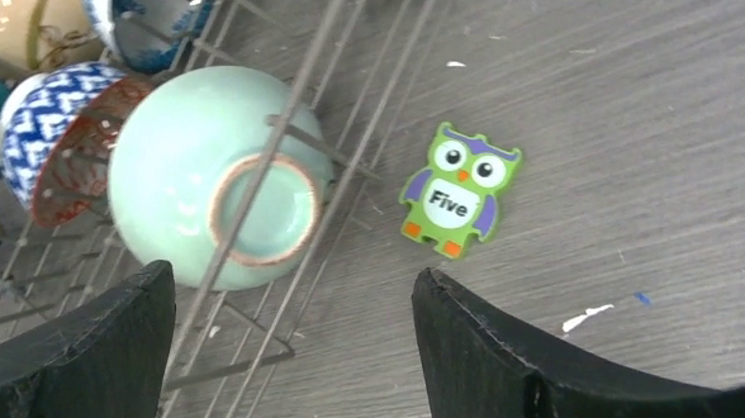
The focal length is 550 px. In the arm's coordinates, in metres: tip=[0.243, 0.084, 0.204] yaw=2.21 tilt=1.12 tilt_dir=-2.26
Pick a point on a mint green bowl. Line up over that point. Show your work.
Mint green bowl: at (197, 131)
Spot straight below the gripper: (445, 299)
Gap right in the image: about -0.076 m
Gap up in the image: about 0.072 m
Image right, in the arm's axes = (cos(yaw), sin(yaw)) = (cos(2.21), sin(2.21)) = (-0.597, 0.803)
Image up, in the arm's axes = (-sin(yaw), cos(yaw)) = (-0.803, -0.597)
Move = gap right * image right + gap up * image up = -0.076 * (-0.597, 0.803) + 0.072 * (-0.803, -0.597) = (-0.012, -0.104) m
Target = tip + move = (0.243, 0.084) + (-0.012, -0.104) = (0.231, -0.020) m
Length of the move = sqrt((-0.012)^2 + (-0.104)^2) = 0.105 m
Lined up before the move (within 0.02 m)? 0.105 >= 0.02, so no
